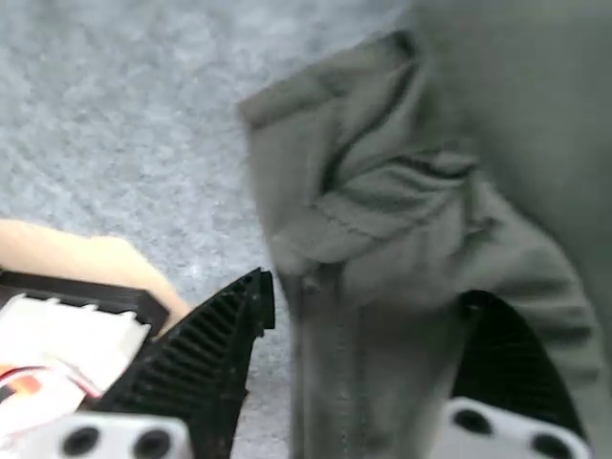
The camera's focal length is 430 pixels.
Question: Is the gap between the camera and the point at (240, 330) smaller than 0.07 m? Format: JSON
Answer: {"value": false}

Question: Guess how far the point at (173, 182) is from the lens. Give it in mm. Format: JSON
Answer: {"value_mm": 102}

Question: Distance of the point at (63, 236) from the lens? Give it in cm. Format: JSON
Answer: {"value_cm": 13.3}

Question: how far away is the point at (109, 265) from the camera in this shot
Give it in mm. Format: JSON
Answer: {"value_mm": 137}

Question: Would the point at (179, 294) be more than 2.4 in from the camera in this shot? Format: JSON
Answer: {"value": true}

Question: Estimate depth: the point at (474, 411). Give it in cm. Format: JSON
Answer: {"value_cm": 7.9}

